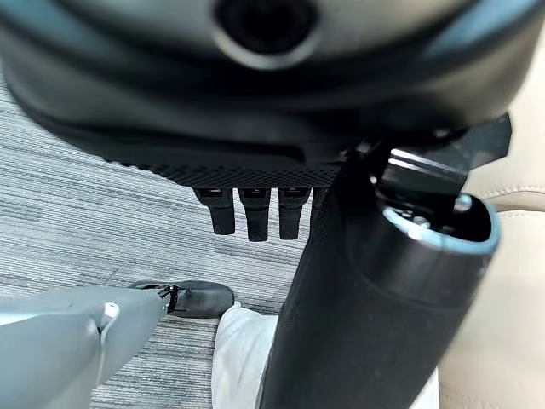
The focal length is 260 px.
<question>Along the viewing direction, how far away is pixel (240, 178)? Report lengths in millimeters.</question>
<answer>about 81 millimeters</answer>
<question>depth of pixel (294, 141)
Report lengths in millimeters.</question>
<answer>about 59 millimeters</answer>
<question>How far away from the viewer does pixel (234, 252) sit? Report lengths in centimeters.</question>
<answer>about 60.5 centimeters</answer>
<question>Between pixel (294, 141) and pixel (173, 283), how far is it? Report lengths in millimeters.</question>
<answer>about 590 millimeters</answer>
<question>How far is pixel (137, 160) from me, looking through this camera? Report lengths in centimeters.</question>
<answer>about 6.7 centimeters</answer>
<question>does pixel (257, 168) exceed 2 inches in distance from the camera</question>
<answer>yes</answer>
